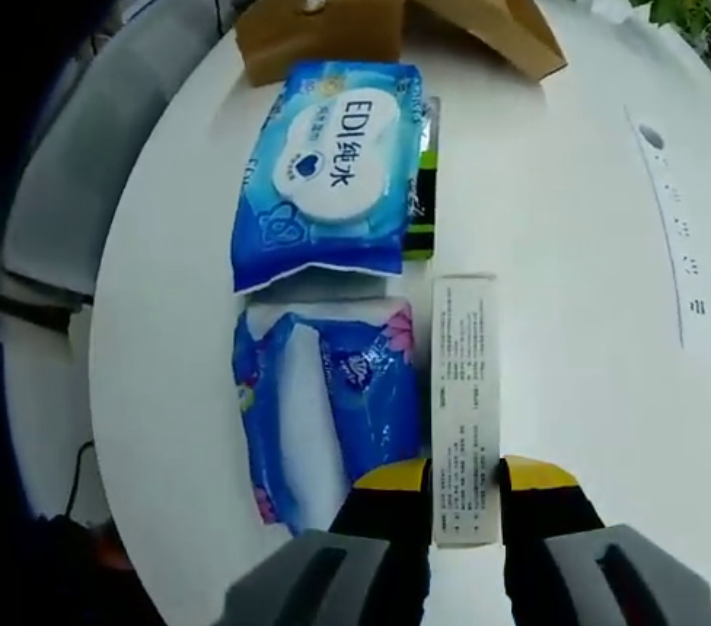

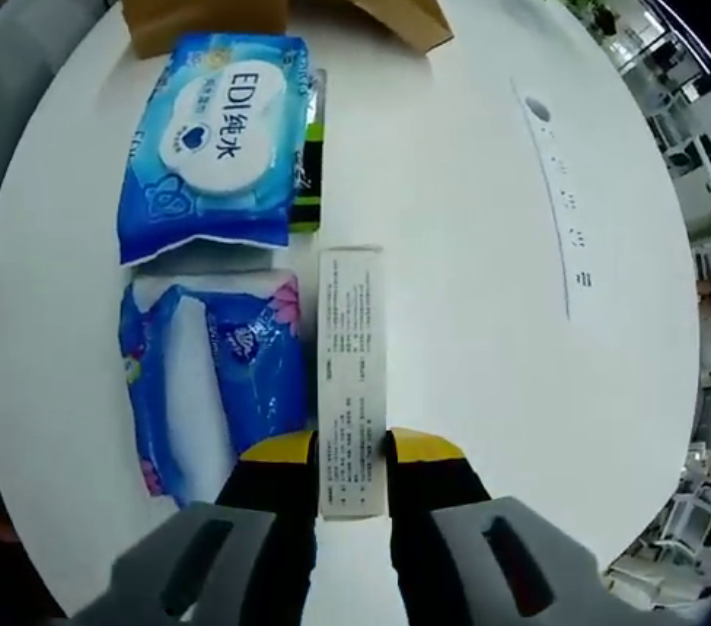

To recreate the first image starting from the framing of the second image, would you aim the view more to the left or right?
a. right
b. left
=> b
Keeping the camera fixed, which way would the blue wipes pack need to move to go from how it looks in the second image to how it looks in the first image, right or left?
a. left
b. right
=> b
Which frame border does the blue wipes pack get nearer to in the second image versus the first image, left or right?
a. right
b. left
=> b
